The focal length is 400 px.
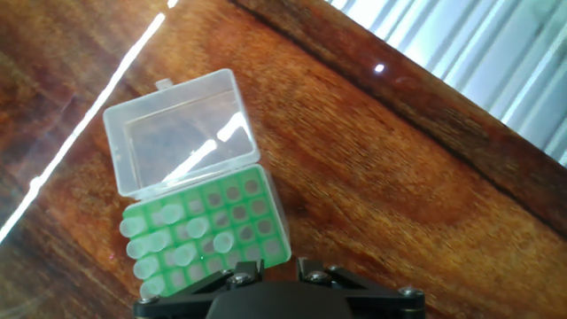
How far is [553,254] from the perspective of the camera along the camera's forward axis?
0.453 m

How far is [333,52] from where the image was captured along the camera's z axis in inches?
18.60

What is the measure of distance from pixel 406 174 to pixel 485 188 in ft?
0.294

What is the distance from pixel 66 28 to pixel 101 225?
9.46 inches

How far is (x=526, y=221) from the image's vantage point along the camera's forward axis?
0.456 metres

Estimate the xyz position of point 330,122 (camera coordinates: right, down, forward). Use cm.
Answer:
(5.3, -3.9, 47.0)

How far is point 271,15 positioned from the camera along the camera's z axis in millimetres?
477

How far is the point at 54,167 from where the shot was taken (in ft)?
1.582

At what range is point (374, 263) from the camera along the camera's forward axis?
1.515 ft

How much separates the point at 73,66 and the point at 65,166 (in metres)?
0.120

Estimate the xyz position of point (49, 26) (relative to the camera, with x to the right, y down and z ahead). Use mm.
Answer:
(-287, -157, 486)

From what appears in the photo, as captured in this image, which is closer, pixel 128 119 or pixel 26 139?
pixel 128 119

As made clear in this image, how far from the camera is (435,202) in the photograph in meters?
0.461

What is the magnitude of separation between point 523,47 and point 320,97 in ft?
0.794

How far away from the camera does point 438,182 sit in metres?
0.462

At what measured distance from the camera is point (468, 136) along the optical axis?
46.3 cm

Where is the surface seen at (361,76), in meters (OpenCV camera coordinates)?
(0.089, -0.093, 0.470)

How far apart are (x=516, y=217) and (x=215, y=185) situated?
34.5 centimetres

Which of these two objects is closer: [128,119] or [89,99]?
[128,119]

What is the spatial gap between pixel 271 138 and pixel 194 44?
145 millimetres
